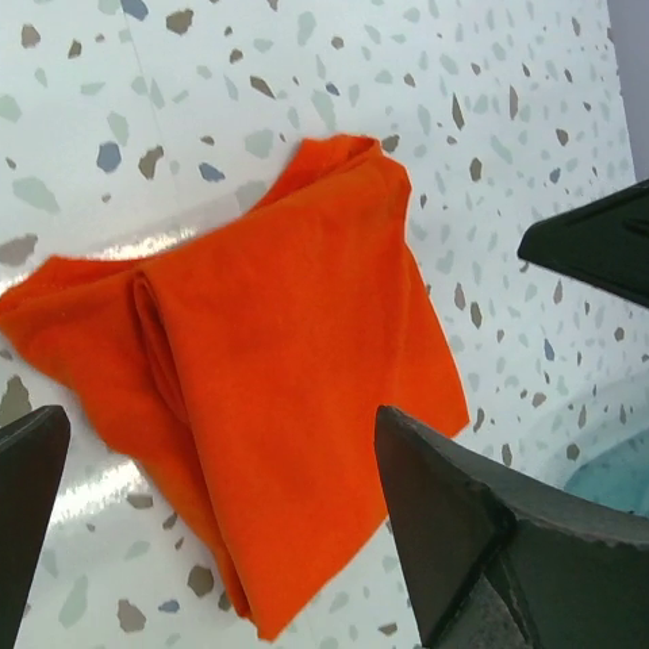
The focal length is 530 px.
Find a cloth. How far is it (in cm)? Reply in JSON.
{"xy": [234, 358], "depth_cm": 24.0}
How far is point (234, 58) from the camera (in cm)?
29.6
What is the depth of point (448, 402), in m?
0.334
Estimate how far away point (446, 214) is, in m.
0.387
